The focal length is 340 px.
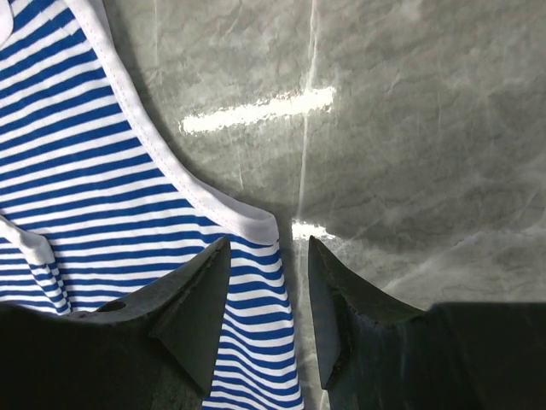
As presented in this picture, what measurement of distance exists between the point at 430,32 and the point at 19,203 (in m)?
0.28

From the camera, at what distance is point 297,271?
0.17 meters

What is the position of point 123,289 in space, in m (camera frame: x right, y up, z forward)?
(-0.107, -0.059, 0.227)

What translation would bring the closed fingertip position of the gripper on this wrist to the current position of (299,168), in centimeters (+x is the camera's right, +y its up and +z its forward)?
(1.4, 3.4, 0.5)

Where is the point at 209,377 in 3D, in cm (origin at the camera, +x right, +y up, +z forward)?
(-2.3, -5.7, 10.8)

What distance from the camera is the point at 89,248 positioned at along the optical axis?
226mm

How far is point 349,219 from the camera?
0.15 meters

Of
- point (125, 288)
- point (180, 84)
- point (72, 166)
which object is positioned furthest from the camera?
point (125, 288)

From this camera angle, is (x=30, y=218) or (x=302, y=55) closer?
(x=302, y=55)

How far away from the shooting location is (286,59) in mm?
139

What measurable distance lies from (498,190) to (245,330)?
0.15 m

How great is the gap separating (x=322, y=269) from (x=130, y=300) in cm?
5.5

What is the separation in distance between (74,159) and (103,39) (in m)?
0.08

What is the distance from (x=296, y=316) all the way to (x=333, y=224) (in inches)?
2.42

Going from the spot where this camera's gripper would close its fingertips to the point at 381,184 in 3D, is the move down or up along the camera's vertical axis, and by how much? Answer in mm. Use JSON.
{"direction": "up", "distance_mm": 27}

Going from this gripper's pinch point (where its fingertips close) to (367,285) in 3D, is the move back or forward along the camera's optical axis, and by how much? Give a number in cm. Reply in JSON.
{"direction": "back", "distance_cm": 5.8}

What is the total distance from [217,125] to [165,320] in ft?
0.37

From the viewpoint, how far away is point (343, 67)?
5.21 inches

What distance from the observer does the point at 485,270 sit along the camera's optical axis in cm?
14.0

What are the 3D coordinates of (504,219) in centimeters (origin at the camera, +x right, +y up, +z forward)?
(8.8, -0.6, 13.1)

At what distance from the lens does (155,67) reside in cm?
16.2

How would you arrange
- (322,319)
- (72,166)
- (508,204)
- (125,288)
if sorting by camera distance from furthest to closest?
1. (125,288)
2. (72,166)
3. (508,204)
4. (322,319)

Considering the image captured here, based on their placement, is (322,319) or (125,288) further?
(125,288)

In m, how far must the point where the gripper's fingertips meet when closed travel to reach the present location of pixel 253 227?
0.02

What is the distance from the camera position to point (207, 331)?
10.6cm

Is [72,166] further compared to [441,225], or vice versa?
[72,166]

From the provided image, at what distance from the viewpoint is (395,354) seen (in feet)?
0.15
